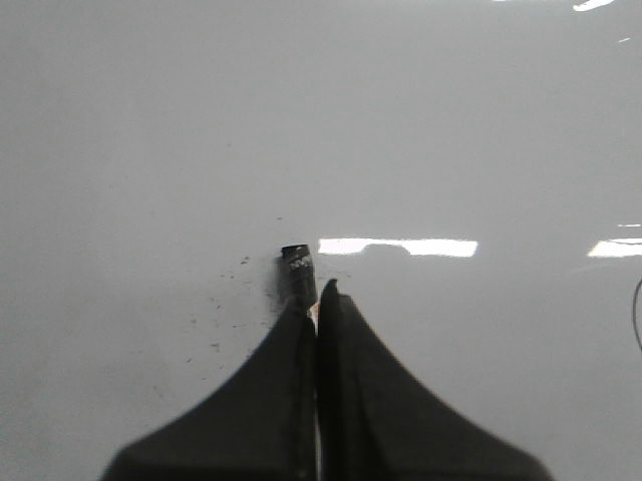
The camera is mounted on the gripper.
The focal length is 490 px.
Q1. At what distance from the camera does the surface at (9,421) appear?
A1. ~35.5 centimeters.

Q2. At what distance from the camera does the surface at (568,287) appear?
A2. ~39.3 centimeters.

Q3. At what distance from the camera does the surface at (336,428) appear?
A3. ~8.4 centimeters.

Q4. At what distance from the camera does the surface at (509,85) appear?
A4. ~40.7 centimeters.

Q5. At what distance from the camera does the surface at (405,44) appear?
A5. ~40.4 centimeters.

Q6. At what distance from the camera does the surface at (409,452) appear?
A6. ~6.1 centimeters.

